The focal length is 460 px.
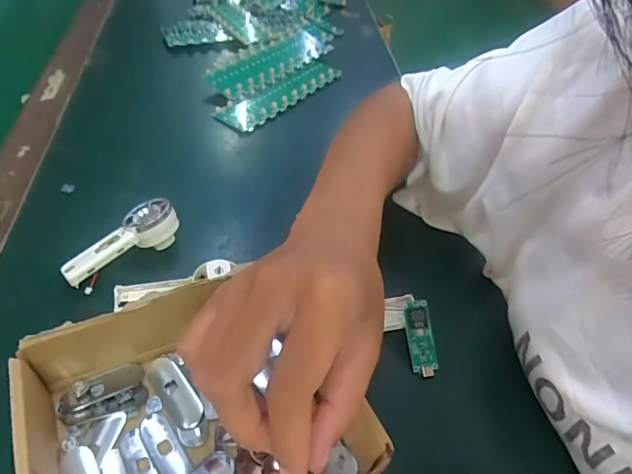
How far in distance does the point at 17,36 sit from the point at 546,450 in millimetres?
962

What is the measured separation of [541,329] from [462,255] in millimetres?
124

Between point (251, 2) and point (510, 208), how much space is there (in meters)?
0.534

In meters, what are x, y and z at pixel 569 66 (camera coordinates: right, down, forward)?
(0.136, -0.092, 0.264)

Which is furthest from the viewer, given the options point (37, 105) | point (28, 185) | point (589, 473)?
point (37, 105)

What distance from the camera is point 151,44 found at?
57.7cm

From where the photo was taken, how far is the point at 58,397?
274mm

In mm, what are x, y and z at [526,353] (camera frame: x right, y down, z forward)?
(134, 75, 311)

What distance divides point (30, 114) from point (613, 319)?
1.679ft

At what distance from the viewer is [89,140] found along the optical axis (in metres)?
0.442

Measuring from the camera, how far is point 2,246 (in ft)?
1.120

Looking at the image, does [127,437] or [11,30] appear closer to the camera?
[127,437]

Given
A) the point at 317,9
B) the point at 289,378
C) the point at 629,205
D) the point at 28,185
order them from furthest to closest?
1. the point at 317,9
2. the point at 28,185
3. the point at 629,205
4. the point at 289,378

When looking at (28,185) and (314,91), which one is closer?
(28,185)

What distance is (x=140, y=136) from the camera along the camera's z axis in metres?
0.470

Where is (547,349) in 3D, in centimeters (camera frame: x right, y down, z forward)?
(13.8, 6.7, 29.0)

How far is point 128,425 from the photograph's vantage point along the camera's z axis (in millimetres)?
270

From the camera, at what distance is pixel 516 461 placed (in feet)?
1.088

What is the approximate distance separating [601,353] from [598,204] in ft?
0.272

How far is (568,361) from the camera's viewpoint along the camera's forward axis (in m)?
0.277

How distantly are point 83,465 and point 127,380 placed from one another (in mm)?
53

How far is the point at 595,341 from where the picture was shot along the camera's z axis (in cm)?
26.2

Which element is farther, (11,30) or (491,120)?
(11,30)
